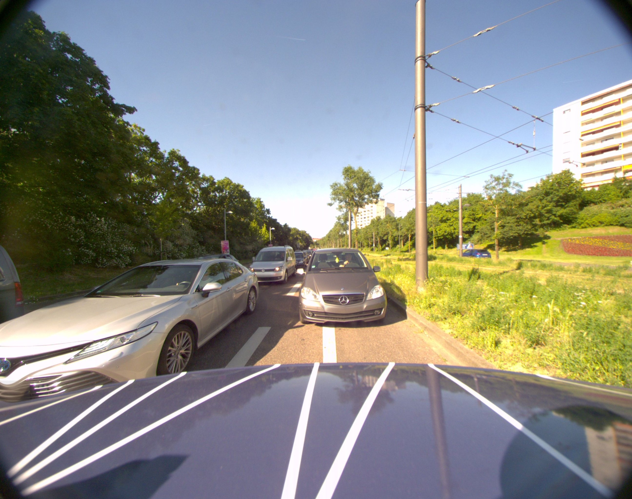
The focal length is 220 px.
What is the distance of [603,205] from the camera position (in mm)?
35725

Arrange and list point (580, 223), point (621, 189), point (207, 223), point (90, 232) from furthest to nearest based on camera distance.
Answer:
point (621, 189) → point (580, 223) → point (207, 223) → point (90, 232)

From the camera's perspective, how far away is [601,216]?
1291 inches

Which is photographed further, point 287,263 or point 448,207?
point 448,207

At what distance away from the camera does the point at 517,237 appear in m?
39.4

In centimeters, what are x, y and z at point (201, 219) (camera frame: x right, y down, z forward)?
(-1446, -404, 2767)

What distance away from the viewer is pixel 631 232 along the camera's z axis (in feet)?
97.8

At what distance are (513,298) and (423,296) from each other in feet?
6.82

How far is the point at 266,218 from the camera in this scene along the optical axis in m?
57.1

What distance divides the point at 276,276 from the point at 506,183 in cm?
2132

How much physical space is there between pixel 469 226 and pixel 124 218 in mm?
55185

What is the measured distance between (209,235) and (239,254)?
614 cm

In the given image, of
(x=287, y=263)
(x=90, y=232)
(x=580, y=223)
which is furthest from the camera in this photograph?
(x=580, y=223)

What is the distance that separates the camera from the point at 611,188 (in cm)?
3573

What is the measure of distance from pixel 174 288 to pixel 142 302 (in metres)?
0.94

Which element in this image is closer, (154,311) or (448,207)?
(154,311)

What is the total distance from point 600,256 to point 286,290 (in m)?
37.6

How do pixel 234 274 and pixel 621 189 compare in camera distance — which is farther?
pixel 621 189

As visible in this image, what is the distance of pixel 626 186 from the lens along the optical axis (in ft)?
120

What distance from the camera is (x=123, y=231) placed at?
662 inches

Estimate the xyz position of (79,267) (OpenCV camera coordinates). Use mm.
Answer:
(-14365, 948, 13393)

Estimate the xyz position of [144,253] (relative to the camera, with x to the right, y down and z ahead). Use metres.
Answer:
(-13.43, 0.09, 17.29)

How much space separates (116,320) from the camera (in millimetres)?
2672
